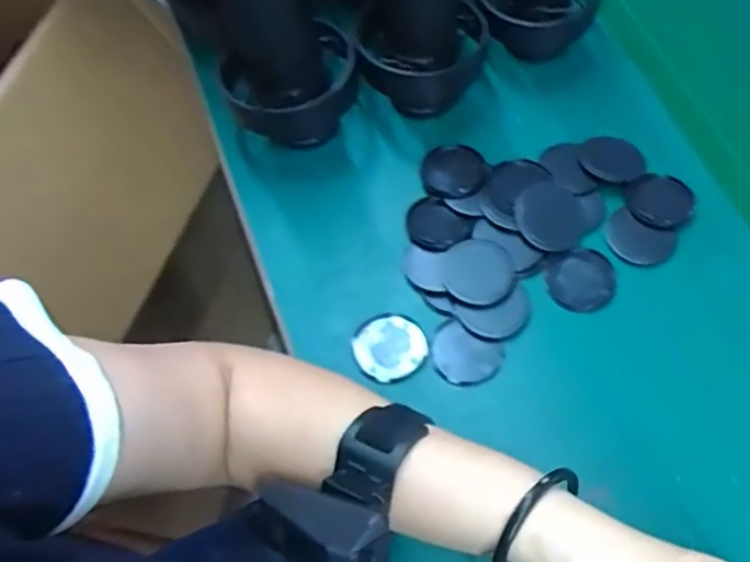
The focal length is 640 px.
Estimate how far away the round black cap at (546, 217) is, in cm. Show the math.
Opposite edges: (550, 179), (550, 255)
Real span ≈ 5.5 cm
Apparent span = 255 - 179 = 76 px
Depth = focal length * real span / apparent span = 640 * 5.5 / 76 = 46.3 cm
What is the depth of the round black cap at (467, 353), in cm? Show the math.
Opposite edges: (433, 337), (498, 373)
Real span ≈ 5.0 cm
Apparent span = sqrt((498 - 433)^2 + (373 - 337)^2) = 74 px
Depth = focal length * real span / apparent span = 640 * 5.0 / 74 = 43.2 cm
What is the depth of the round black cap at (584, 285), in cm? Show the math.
Opposite edges: (544, 280), (616, 280)
Real span ≈ 5.1 cm
Apparent span = 616 - 544 = 72 px
Depth = focal length * real span / apparent span = 640 * 5.1 / 72 = 45.3 cm
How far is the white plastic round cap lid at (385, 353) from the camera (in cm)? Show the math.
Opposite edges: (351, 349), (429, 349)
Real span ≈ 5.3 cm
Apparent span = 429 - 351 = 78 px
Depth = focal length * real span / apparent span = 640 * 5.3 / 78 = 43.5 cm
